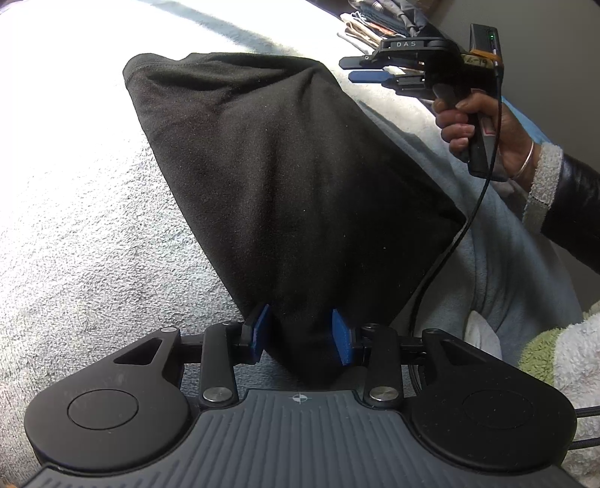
**Question:** What's the camera-distance offset of the spot at pixel (x=155, y=184) beyond the grey blanket near (x=67, y=210)?
**Answer:** 39 mm

**Question:** How far from the grey blanket near (x=67, y=210) is the black garment near (x=284, y=180)?
**Answer:** 146 mm

**Question:** Of the black garment near (x=284, y=180) and the spot at pixel (x=318, y=103), which is a longer way from the camera?
**Answer:** the spot at pixel (x=318, y=103)

**Question:** is the spot at pixel (x=243, y=220) behind the spot at pixel (x=313, y=9) depth-wise
(yes/no)
**Answer:** no

**Question:** Which is farther from the spot the photo was taken from, the spot at pixel (x=165, y=339) or the spot at pixel (x=473, y=115)?
**Answer:** the spot at pixel (x=473, y=115)

**Question:** In the actual world, the spot at pixel (x=243, y=220) is how far from the spot at pixel (x=318, y=103)?
**Answer:** 160 mm

**Question:** Camera-to-spot at pixel (x=186, y=139) range?
**Answer:** 175 mm

